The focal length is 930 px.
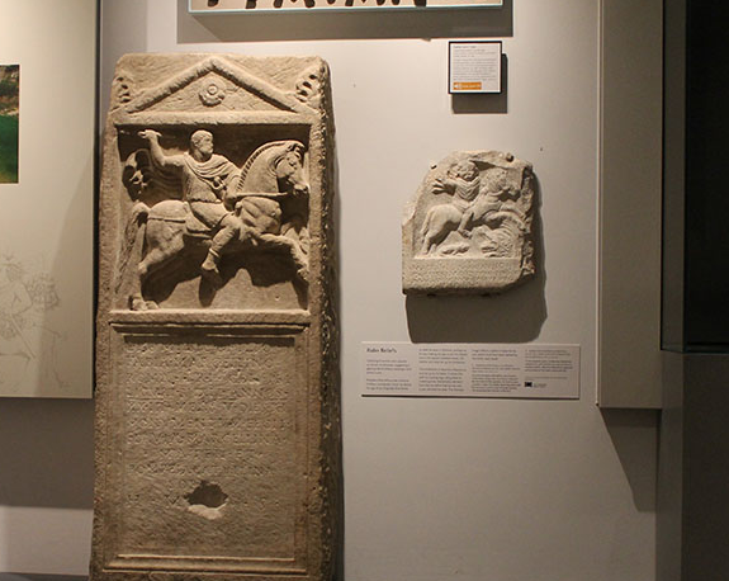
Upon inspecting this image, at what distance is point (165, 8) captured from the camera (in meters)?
3.89

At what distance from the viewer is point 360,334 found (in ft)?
12.5

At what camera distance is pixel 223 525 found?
11.7 feet

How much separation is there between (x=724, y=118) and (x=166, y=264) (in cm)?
213

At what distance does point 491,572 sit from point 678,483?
0.86m

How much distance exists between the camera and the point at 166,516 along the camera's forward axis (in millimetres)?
3582

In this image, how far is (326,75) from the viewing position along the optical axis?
3691 millimetres

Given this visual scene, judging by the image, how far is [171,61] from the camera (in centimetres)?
369

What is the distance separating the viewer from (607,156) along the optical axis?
3.66 m

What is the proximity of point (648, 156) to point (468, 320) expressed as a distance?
952 mm

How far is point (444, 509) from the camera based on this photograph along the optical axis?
3771 millimetres

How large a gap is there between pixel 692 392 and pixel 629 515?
684 mm

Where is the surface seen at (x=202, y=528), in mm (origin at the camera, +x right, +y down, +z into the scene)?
(-620, 908, 3569)

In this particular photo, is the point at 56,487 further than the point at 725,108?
Yes

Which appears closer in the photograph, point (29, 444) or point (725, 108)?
point (725, 108)

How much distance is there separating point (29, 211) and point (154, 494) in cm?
125

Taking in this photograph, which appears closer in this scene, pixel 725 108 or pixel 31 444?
pixel 725 108

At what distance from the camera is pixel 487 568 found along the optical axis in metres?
3.75

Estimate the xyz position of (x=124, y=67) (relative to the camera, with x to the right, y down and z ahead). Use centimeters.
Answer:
(-94, -88, 369)

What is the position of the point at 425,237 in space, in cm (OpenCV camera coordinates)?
(24, -21, 371)

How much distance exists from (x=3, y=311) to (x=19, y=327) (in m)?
0.10
